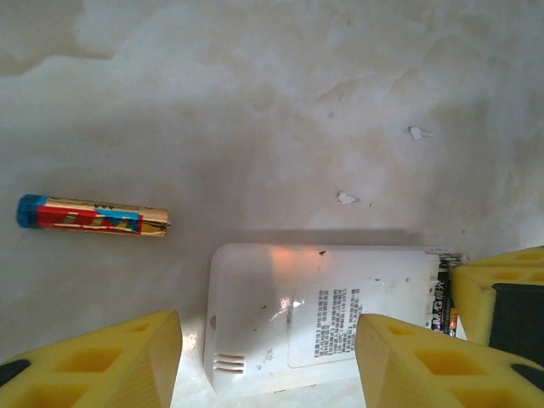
Would you say the dark battery at column 446, row 308 is left or right of the gripper? -> right
In this wrist-cam shot, is the white remote at column 314, row 314 on the left or the right side of the fingers? -> right
100 millimetres forward along the gripper axis — would that still leave it short of the dark battery at column 446, row 308? (yes/no) -> no
depth of the white remote at column 314, row 314
Report lengths in mm. A rough figure will do. -> 124
